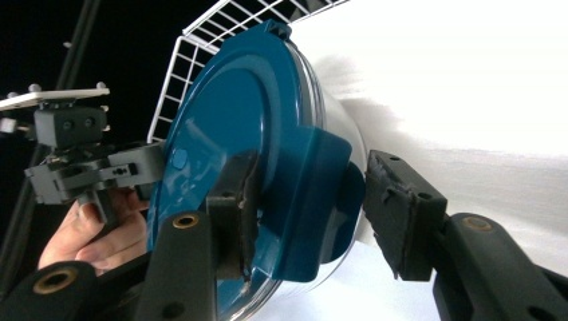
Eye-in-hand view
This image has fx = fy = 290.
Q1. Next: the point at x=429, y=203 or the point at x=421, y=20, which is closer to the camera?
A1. The point at x=429, y=203

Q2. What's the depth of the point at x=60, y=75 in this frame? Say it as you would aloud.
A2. Thirty-seven inches

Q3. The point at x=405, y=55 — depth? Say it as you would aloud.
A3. Fifteen inches

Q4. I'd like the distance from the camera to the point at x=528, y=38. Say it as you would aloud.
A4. Eleven inches

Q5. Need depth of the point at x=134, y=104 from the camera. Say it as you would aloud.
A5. Forty-two inches

